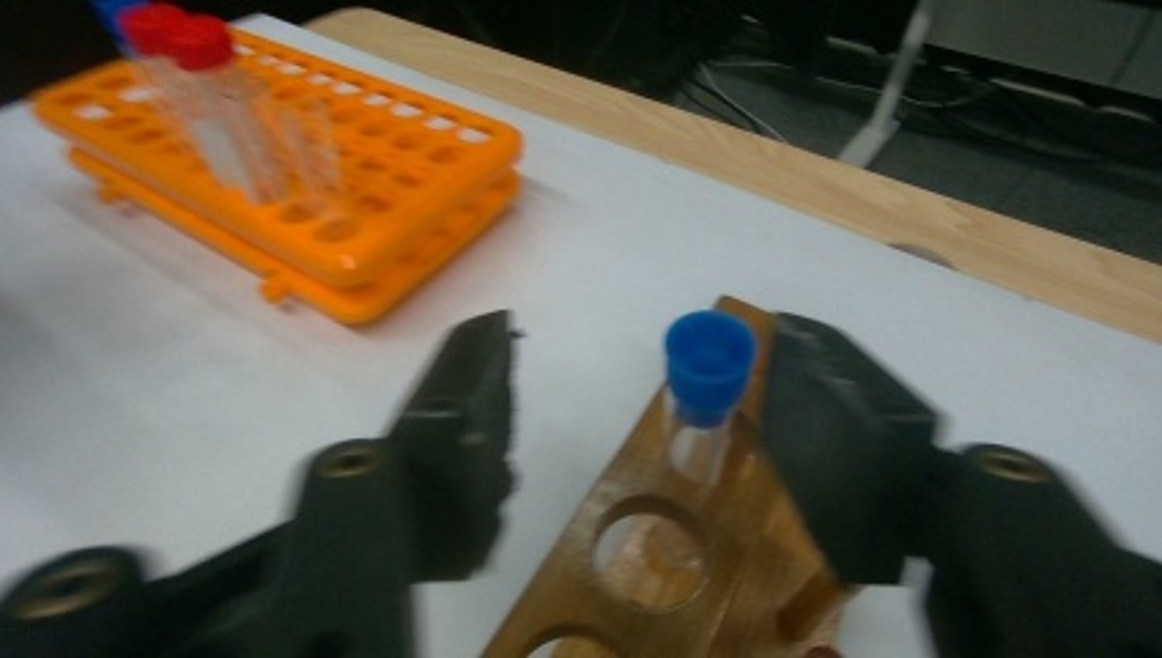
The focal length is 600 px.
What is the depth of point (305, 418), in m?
0.24
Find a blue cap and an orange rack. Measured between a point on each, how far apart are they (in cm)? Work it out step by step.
Blue cap: pixel (711, 346), depth ≈ 10.7 cm
Orange rack: pixel (428, 154), depth ≈ 28.2 cm
Difference across the image ≈ 12.8 cm
Depth difference = 28.2 - 10.7 = 17.5 cm
Distance = √(difference across the image² + depth difference²) = √(12.8² + 17.5²) = 21.7 cm
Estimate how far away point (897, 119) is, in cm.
157.6
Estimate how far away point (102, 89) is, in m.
0.33
